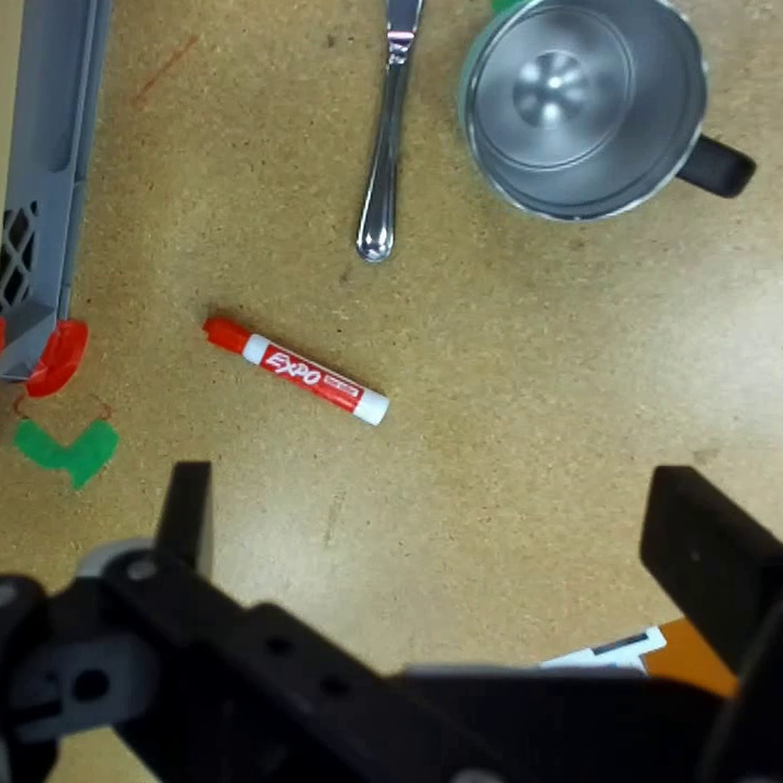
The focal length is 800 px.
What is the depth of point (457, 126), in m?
0.427
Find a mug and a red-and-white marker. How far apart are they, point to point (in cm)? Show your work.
Mug: at (659, 126), depth ≈ 33.9 cm
Red-and-white marker: at (300, 370), depth ≈ 49.5 cm
Offset across the image ≈ 17.8 cm
Depth offset = 49.5 - 33.9 = 15.6 cm
Straight-line distance = √(offset across the image² + depth offset²) = √(17.8² + 15.6²) = 23.7 cm
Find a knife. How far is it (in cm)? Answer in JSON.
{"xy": [389, 148], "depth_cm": 43.2}
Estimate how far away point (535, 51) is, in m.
0.388
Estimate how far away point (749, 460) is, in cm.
47.6
